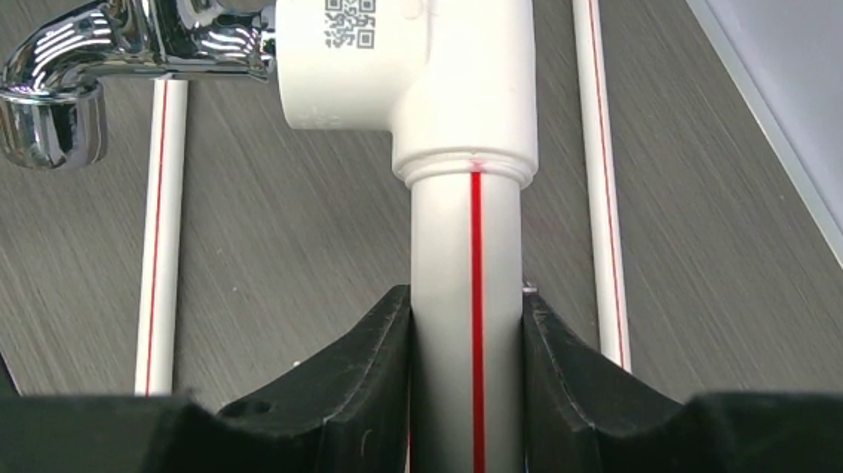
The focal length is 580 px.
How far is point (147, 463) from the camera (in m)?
0.032
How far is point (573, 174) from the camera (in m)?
0.554
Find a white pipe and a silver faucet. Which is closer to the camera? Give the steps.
White pipe: pixel (598, 150), depth ≈ 53.6 cm
Silver faucet: pixel (159, 24), depth ≈ 11.8 cm
Depths: 11.8 < 53.6
Closer to the camera: silver faucet
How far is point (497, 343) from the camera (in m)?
0.119
